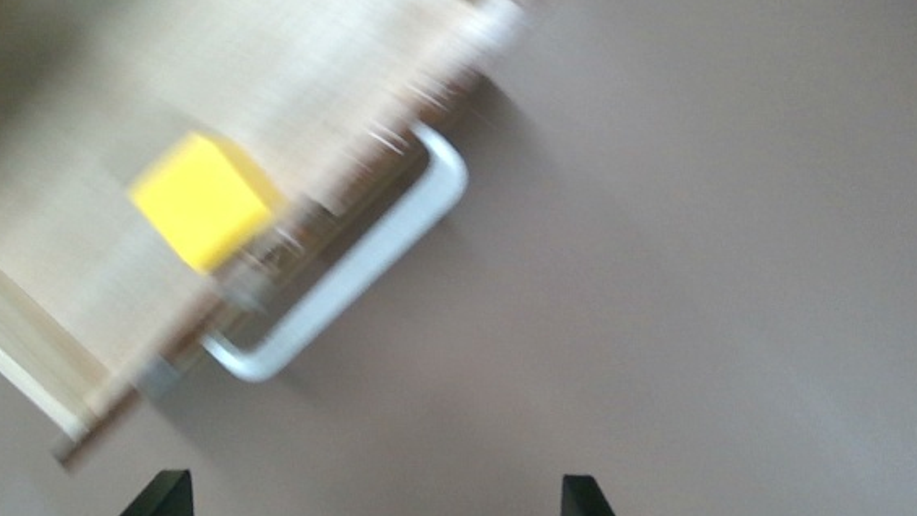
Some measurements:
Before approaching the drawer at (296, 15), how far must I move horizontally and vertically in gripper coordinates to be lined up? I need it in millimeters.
55 millimetres to the left and 169 millimetres up
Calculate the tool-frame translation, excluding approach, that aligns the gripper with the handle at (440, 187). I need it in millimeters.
20 millimetres to the right and 79 millimetres up
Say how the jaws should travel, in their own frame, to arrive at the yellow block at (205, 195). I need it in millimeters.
91 millimetres to the left, 75 millimetres up and 142 millimetres forward
